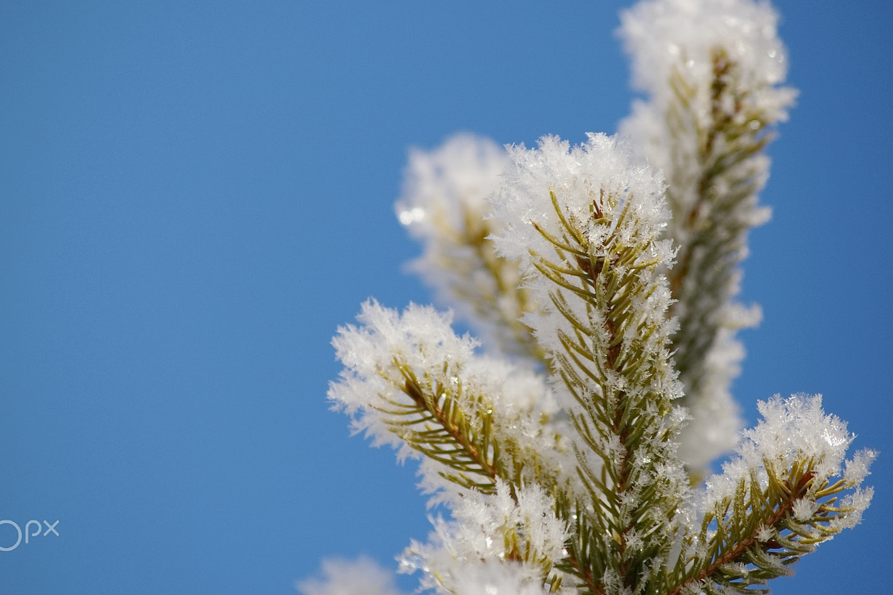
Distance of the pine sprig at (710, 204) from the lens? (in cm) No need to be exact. 13 centimeters
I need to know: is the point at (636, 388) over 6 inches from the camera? no
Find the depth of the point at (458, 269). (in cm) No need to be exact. 16 centimeters
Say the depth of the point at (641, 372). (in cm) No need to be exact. 9 centimeters
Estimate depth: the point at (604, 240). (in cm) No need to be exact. 9 centimeters
